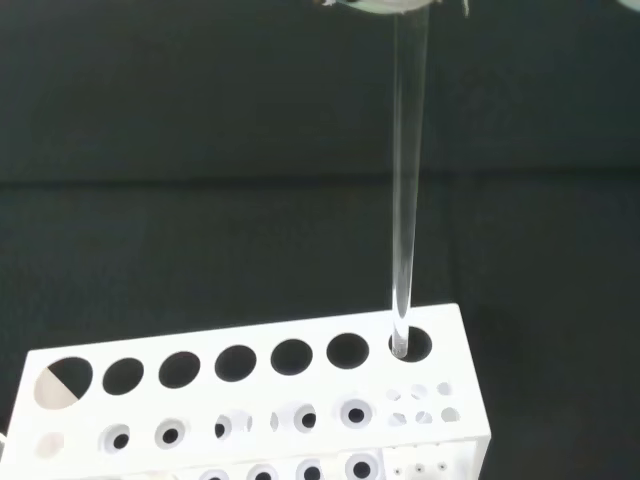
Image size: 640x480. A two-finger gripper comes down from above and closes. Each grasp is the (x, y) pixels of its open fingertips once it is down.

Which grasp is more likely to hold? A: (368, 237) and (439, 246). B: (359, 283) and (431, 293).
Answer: A

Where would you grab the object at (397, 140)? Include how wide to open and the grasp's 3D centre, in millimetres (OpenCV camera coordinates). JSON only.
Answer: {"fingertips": [[371, 222], [436, 227]], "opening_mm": 50, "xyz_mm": [62, -12, 466]}

